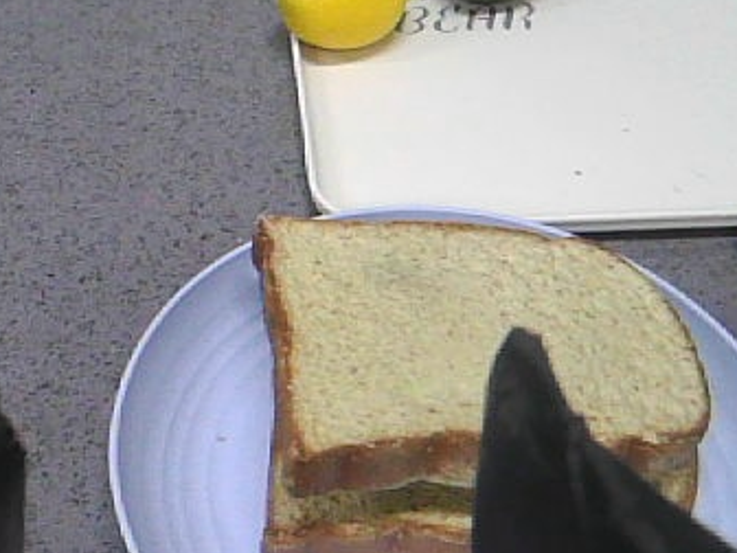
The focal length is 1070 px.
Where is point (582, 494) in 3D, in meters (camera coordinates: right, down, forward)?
(0.018, 0.019, 0.097)

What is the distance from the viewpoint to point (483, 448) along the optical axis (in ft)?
0.397

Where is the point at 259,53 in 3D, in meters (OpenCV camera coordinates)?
(-0.059, -0.122, 0.583)

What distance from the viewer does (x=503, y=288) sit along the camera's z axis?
14.79 inches

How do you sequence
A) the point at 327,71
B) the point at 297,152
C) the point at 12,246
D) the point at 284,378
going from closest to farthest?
1. the point at 284,378
2. the point at 12,246
3. the point at 297,152
4. the point at 327,71

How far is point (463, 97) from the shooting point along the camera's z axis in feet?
1.828

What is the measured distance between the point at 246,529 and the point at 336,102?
0.260 meters

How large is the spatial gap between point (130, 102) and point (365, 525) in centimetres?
28.9

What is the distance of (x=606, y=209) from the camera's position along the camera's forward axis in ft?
1.622

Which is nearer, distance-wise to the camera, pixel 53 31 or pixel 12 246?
pixel 12 246

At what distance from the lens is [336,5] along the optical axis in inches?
21.48

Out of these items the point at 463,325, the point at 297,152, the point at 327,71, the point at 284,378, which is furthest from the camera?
the point at 327,71

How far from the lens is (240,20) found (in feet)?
1.995

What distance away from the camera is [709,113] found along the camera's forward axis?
55.8 cm

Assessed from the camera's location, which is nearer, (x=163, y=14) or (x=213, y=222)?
(x=213, y=222)

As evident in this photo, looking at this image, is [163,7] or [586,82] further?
[163,7]

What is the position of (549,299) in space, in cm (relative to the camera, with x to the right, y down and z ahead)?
(6.1, 0.8, 37.6)

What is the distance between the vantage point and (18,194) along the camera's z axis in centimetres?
48.2

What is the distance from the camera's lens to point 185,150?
51.4cm

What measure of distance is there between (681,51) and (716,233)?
0.154m

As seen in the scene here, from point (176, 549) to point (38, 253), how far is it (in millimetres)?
171

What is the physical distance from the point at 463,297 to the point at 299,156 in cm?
17.2

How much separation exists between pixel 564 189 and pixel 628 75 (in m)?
0.112
